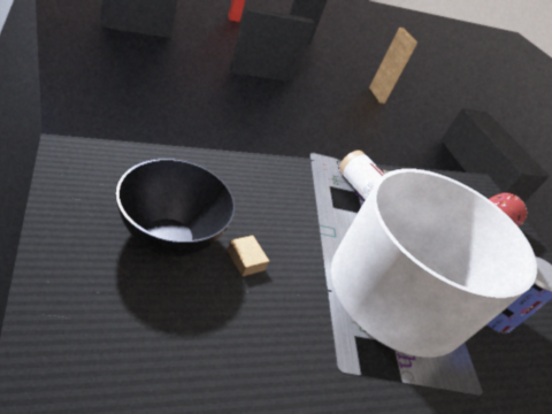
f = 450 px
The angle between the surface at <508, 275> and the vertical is 1°.
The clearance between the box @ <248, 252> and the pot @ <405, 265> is 111 millimetres.
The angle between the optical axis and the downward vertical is 50°.
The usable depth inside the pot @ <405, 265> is 155 millimetres.
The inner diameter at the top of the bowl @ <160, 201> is 163 millimetres.
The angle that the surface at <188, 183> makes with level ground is 66°.
